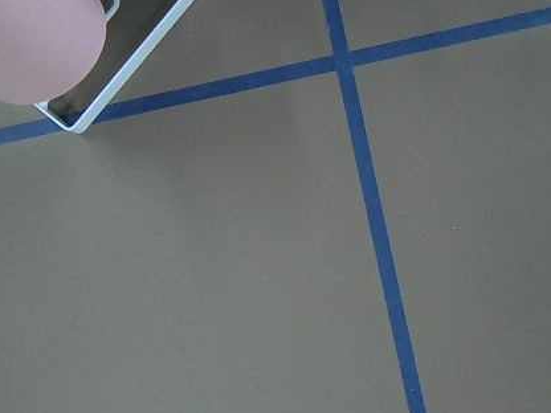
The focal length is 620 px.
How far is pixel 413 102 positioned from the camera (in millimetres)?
373

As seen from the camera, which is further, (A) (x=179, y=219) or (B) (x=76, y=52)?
(A) (x=179, y=219)

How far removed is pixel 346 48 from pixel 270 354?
0.194 metres

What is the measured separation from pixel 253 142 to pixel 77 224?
121 mm

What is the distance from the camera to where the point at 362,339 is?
373mm

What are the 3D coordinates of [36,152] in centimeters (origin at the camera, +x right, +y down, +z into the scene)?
(-14.8, -3.3, 40.1)

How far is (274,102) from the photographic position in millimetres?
384

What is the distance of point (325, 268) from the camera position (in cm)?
37.7

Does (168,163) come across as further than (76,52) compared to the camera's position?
Yes

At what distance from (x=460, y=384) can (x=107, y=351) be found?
21.7 centimetres

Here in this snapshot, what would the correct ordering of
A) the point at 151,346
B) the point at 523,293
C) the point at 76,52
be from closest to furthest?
the point at 76,52 < the point at 523,293 < the point at 151,346

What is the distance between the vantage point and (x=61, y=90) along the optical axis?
0.329 meters

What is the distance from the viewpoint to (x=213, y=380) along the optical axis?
0.383 metres

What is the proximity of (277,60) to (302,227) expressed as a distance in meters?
0.105

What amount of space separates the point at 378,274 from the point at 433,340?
0.173 feet

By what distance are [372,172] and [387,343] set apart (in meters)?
0.105

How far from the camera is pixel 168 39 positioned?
393mm

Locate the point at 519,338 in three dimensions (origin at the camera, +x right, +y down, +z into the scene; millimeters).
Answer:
(148, 80, 362)

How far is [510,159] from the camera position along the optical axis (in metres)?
0.365

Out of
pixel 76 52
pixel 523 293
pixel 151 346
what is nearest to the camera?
pixel 76 52

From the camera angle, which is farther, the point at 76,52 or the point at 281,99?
the point at 281,99

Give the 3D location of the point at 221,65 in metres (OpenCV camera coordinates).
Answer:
(-0.033, -0.088, 0.388)

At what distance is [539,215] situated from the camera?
362mm
